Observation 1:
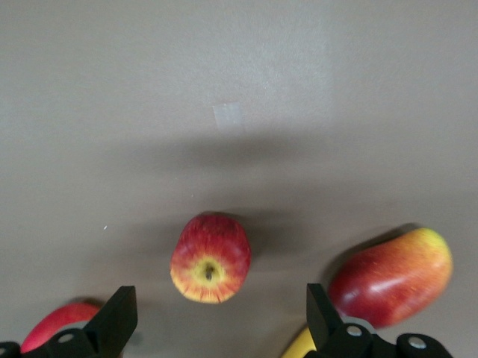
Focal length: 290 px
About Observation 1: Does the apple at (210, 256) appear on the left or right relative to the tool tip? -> From what I can see, left.
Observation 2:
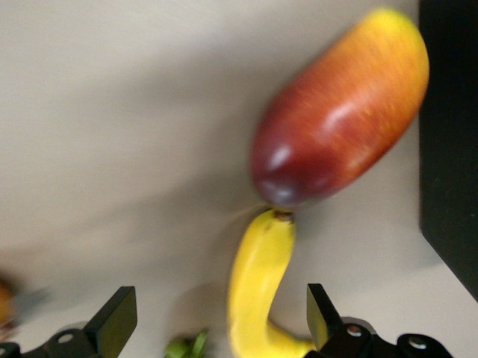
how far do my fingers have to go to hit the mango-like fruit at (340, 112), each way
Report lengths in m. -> 0.058 m right, 0.098 m up and 0.017 m back, gripper frame.
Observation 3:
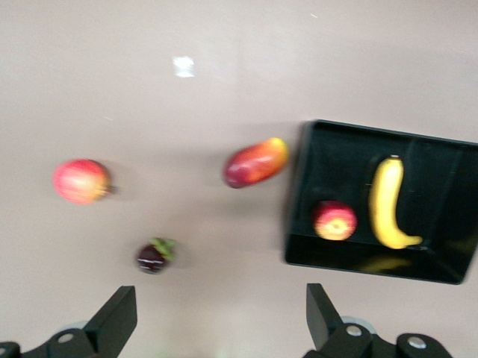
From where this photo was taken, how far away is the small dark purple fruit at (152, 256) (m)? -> 0.537 m or so.
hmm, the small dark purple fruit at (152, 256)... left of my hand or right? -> Left, judging by the image.
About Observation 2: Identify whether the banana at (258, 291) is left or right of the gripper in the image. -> My answer: right.
